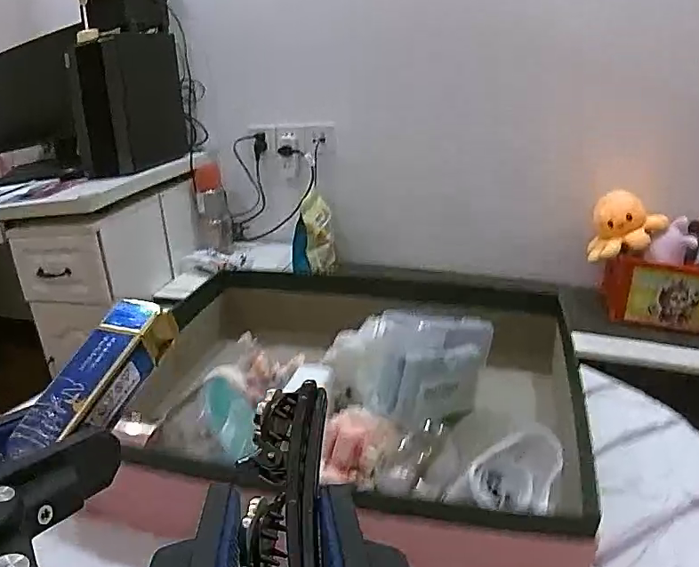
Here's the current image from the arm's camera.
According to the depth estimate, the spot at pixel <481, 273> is 140 centimeters from the camera.
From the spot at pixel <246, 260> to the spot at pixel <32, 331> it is 130 centimeters.
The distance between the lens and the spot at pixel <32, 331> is 204 centimeters.
